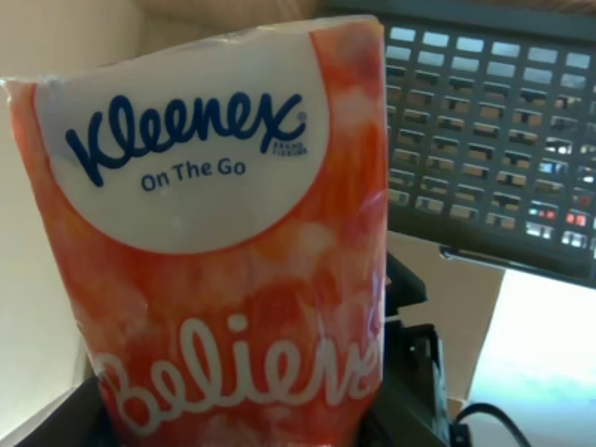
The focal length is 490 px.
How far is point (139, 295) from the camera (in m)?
0.07
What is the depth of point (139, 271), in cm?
6.6
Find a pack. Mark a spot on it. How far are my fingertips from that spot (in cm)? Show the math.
Where the fingertips would meet: at (234, 366), depth ≈ 9.5 cm
Pack: at (216, 206), depth ≈ 6.5 cm
Forward = object depth − fingertip depth = 6.5 − 9.5 = -3.0 cm
Right of the fingertips ≈ -0.2 cm
Down from the fingertips ≈ -3.3 cm
Distance = √(forward² + right² + down²) = √((-3.0)² + (-0.2)² + (-3.3)²) = 4.5 cm
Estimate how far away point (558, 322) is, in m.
2.59
